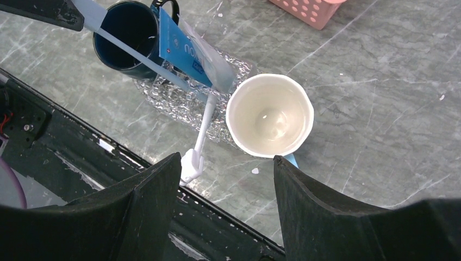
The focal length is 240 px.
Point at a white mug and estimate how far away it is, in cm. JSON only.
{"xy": [269, 111], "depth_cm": 28.4}
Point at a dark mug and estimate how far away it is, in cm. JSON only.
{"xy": [130, 23], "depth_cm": 32.6}
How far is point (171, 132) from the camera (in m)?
0.364
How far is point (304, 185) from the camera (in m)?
0.092
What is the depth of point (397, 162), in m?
0.309
